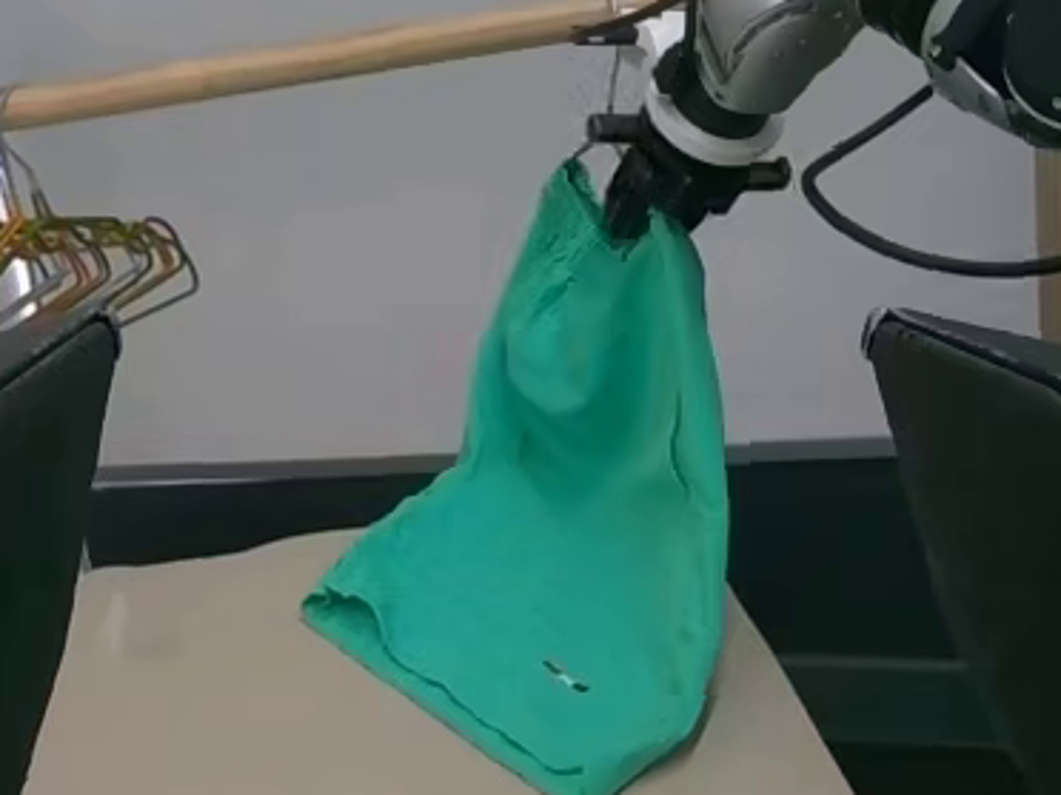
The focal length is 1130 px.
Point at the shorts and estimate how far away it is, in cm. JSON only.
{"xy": [571, 485], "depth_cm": 65.4}
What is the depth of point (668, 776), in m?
0.447
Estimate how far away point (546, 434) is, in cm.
66.8
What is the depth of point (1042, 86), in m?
0.366
